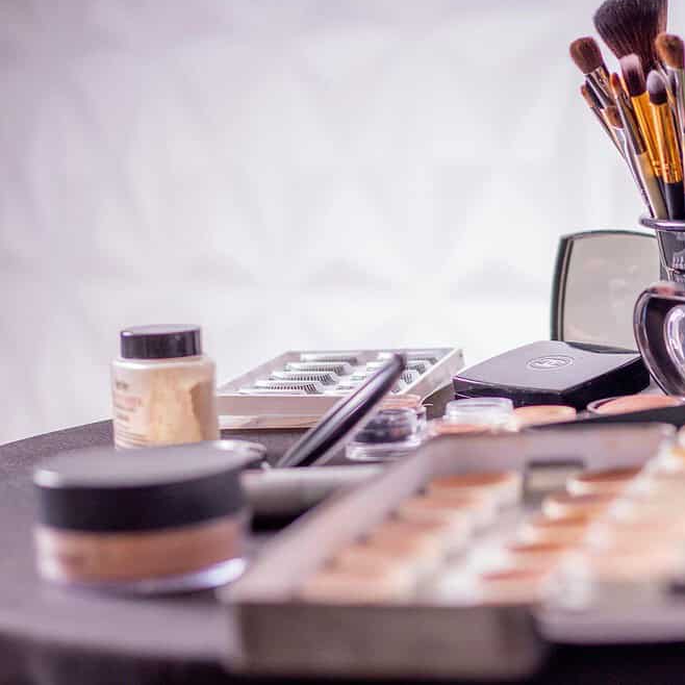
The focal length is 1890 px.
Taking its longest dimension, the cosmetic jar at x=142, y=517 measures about 2.8 inches.
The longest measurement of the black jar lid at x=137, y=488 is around 2.7 inches.
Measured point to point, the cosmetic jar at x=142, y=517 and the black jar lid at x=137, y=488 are 0.4 inches apart.
